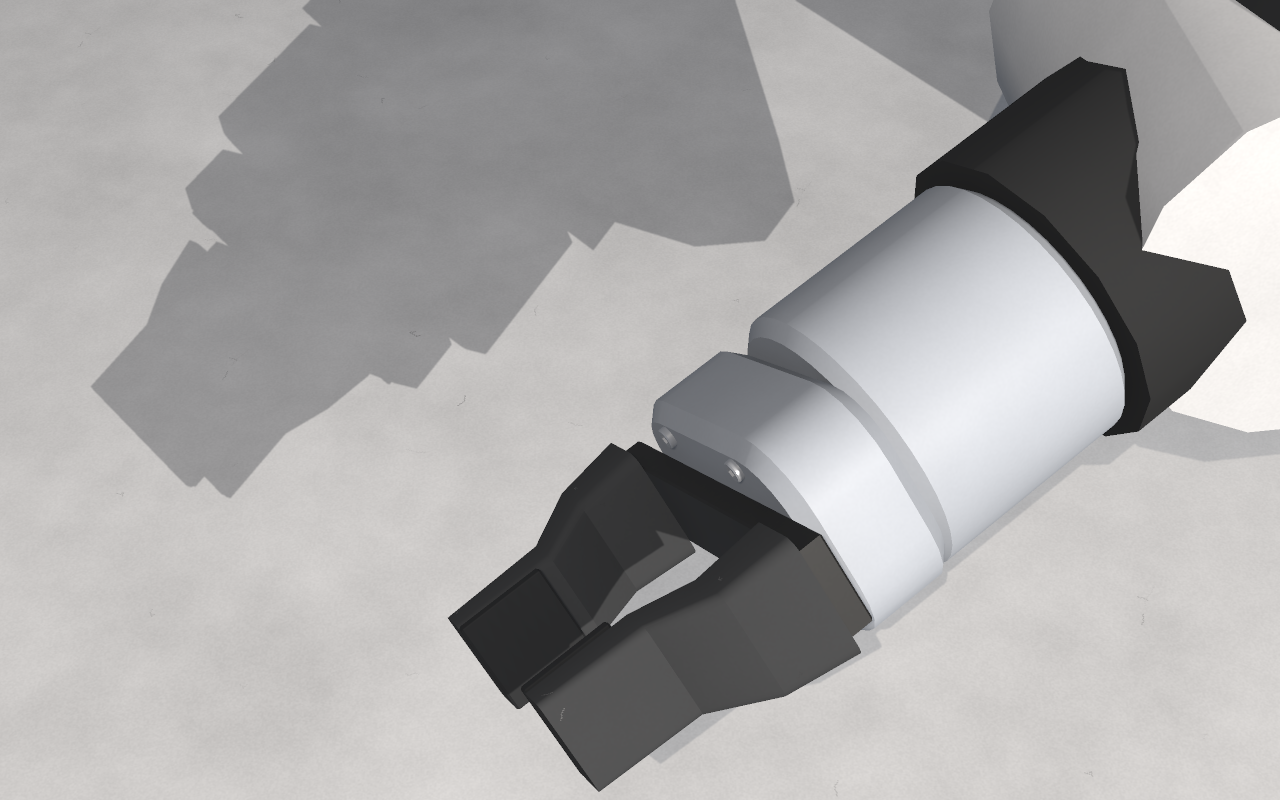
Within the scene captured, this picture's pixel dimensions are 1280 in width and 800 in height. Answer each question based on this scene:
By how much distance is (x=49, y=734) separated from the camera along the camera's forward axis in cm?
51.1

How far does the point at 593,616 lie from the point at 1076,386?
0.372 feet

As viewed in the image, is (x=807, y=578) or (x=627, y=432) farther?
(x=627, y=432)

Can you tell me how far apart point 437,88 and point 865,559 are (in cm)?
39.6

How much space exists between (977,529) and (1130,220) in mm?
70

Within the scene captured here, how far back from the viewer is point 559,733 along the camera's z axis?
360 millimetres

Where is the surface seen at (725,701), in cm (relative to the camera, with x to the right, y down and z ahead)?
(1.6, 5.7, 36.6)

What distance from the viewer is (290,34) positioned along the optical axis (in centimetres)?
74.7

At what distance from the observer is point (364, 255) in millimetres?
651

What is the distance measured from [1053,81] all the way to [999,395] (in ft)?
0.250

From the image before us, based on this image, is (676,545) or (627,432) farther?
(627,432)

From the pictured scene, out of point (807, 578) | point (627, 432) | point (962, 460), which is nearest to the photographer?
point (807, 578)

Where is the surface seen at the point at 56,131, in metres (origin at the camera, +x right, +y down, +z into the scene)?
(-0.213, -0.098, 0.704)

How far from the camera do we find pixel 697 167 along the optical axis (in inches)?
26.93

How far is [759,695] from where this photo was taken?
0.363 metres

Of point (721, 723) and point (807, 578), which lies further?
point (721, 723)

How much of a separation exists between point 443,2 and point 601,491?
389 millimetres

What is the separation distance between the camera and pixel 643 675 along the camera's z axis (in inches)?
14.29

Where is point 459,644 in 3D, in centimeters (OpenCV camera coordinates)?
(-5.0, 6.7, 53.2)

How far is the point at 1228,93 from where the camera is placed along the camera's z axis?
1.233ft

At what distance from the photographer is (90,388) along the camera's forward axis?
60.6cm

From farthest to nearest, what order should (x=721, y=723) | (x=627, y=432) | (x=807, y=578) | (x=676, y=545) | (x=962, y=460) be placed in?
(x=627, y=432)
(x=721, y=723)
(x=676, y=545)
(x=962, y=460)
(x=807, y=578)

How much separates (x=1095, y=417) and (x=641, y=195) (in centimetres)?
30.1
